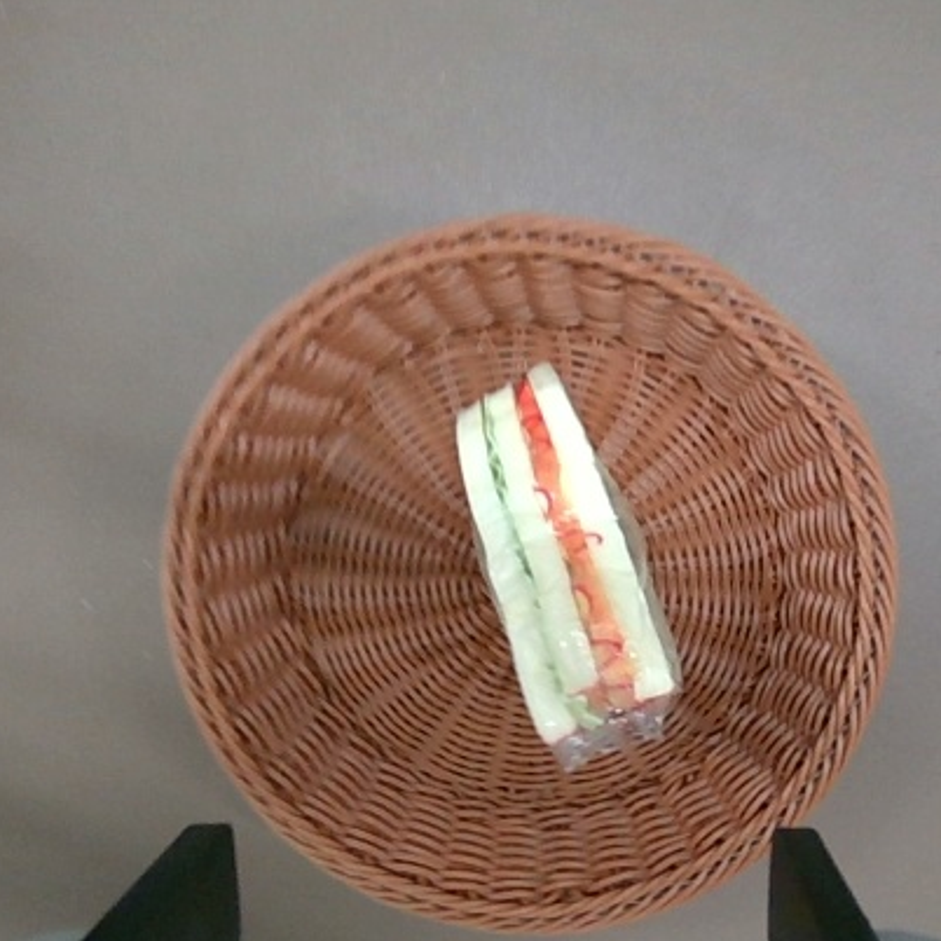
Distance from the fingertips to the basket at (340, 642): 264 mm.
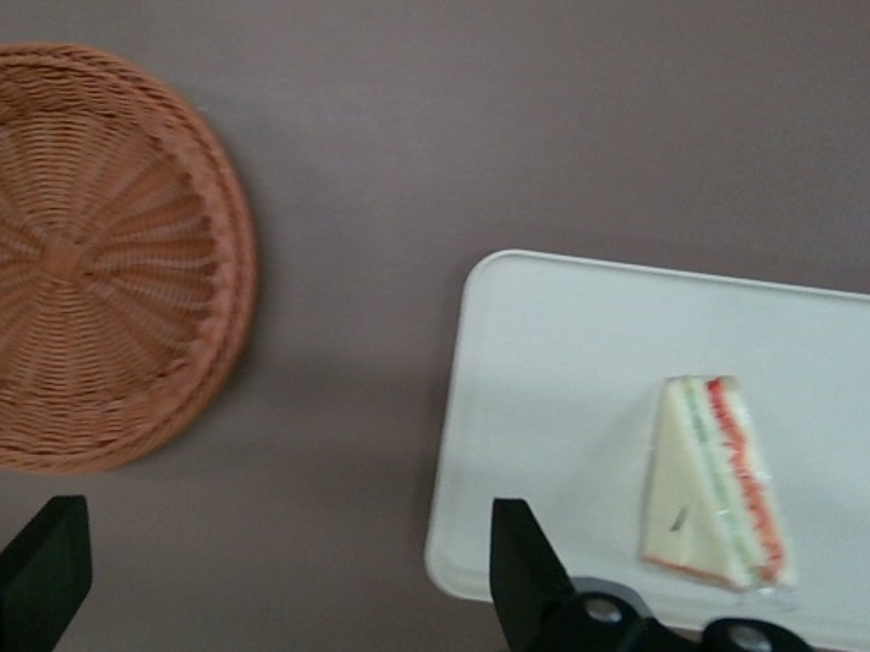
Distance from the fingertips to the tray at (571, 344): 382 mm.
